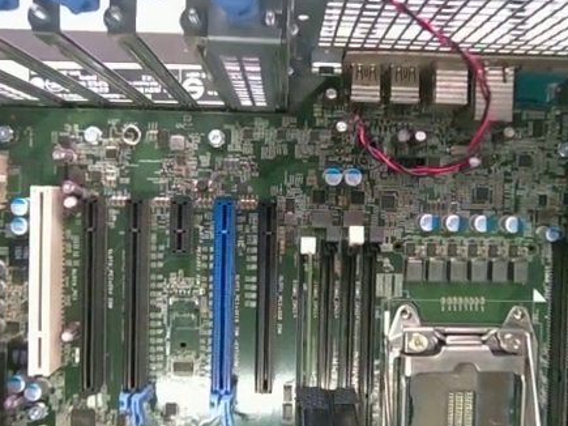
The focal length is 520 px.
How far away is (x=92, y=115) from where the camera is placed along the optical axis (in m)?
0.247

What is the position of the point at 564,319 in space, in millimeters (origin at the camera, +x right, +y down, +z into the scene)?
(138, 52, 247)

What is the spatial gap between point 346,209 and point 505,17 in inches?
4.36

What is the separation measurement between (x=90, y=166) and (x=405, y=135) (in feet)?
0.490

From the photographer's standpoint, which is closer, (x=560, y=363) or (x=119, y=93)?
(x=119, y=93)

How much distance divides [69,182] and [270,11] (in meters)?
0.144

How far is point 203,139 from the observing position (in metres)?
0.248

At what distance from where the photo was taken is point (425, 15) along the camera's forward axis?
16.9 centimetres

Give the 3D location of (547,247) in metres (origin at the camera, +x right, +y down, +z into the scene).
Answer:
(0.130, 0.017, 0.248)

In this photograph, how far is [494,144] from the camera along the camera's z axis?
0.248 meters

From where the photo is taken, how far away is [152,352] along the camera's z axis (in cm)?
24.9

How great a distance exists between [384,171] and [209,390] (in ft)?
0.443

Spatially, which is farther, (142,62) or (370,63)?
(370,63)

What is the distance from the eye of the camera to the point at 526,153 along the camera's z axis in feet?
0.814

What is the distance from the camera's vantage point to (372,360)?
24.8cm

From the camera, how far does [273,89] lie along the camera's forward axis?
0.653ft

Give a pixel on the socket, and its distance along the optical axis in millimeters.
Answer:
(460,395), 247 millimeters

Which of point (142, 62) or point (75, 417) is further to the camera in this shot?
point (75, 417)
